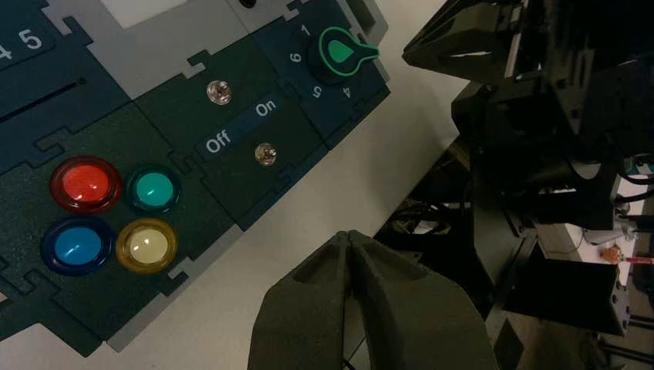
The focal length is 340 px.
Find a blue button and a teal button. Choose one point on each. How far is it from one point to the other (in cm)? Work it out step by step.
Blue button: pixel (78, 243), depth ≈ 17.7 cm
Teal button: pixel (155, 189), depth ≈ 20.0 cm
Gap in the image plane ≈ 4.2 cm
Depth gap = 20.0 - 17.7 = 2.3 cm
Total distance = √(gap in the image plane² + depth gap²) = √(4.2² + 2.3²) = 4.8 cm
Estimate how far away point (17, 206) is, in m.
0.170
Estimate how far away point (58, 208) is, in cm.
17.9
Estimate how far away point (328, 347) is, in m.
0.069
